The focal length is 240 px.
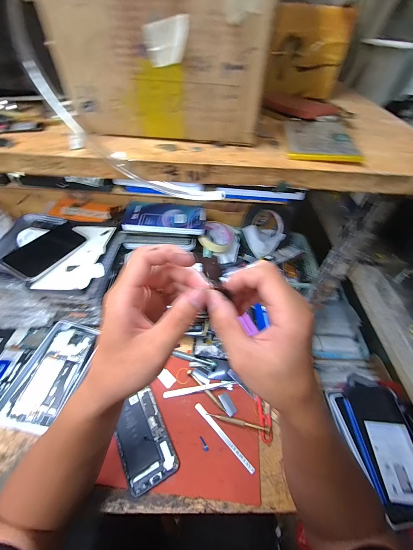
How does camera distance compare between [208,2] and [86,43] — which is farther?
[86,43]

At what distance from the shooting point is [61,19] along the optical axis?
0.565 feet

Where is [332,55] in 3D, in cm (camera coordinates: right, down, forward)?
(16.4, -28.8, 31.5)

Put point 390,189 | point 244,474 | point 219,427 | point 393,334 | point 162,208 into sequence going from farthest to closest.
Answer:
point 162,208 → point 219,427 → point 244,474 → point 393,334 → point 390,189

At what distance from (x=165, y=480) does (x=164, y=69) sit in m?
0.50

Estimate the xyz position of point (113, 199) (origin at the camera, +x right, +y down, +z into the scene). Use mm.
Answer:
(-225, -185, 586)

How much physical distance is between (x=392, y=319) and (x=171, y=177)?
325mm

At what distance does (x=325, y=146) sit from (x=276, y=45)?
19.9 centimetres

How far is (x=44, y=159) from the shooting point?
0.665 feet

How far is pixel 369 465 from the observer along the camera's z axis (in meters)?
0.37

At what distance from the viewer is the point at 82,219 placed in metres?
0.56

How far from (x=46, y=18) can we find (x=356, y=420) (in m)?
0.62

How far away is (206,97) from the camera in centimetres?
20.0

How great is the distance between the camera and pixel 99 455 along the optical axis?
269 mm

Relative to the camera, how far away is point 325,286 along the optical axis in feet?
1.41

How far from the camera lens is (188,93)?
200 millimetres

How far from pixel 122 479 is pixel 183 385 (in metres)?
0.16

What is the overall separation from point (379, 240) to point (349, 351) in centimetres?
33.9

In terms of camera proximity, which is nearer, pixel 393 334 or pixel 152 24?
pixel 152 24

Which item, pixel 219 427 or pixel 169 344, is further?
pixel 219 427

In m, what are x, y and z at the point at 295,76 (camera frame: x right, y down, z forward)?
(0.123, -0.276, 0.334)

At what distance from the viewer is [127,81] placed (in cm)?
19.7

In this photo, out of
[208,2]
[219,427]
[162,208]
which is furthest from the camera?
[162,208]
